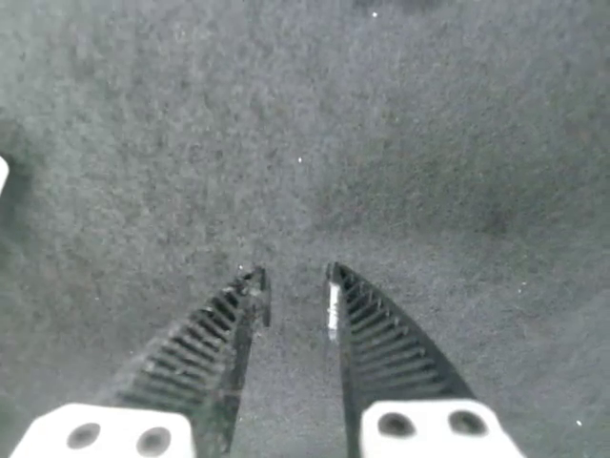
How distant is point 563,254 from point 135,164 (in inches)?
5.37

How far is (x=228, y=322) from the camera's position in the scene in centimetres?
10.5

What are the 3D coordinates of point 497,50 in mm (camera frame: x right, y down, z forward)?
(47, -46, 111)

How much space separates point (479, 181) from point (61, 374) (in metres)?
0.173

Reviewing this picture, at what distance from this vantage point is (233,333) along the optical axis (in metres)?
0.102

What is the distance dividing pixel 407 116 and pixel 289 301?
0.240ft

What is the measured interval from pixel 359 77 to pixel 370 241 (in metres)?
0.051

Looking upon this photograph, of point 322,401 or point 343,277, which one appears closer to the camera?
point 343,277

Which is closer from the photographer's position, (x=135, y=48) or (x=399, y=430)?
(x=399, y=430)

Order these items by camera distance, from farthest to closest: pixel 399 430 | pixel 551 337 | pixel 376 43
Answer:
pixel 551 337 → pixel 376 43 → pixel 399 430

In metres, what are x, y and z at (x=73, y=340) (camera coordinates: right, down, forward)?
(-0.091, 0.042, 0.164)

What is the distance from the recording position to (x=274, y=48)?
0.372 ft

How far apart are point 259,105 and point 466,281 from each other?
88 mm

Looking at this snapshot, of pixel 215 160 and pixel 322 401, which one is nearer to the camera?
pixel 215 160

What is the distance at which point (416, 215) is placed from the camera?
134 millimetres

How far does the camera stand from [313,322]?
15.5 cm

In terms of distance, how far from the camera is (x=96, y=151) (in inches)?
5.06

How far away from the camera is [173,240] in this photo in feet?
0.465

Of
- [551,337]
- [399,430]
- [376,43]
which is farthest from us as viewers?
[551,337]

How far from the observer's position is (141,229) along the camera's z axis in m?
0.140

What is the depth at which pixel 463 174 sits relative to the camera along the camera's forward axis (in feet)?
0.416

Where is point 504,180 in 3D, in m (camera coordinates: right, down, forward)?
(0.056, -0.014, 0.127)

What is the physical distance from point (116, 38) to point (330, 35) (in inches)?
2.22
